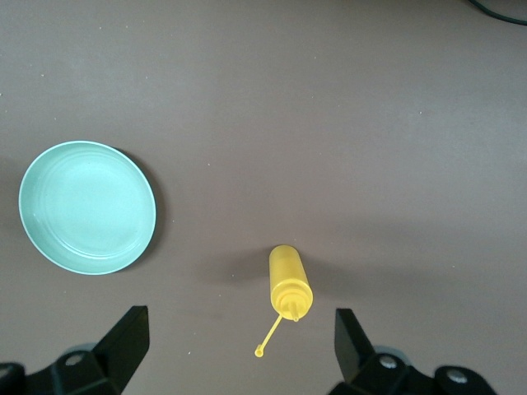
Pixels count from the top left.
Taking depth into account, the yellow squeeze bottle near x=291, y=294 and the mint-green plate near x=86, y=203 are 0.339 meters apart.
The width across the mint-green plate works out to 0.197 meters.
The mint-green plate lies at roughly 0.479 meters from the camera.
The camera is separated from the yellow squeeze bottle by 0.357 meters.
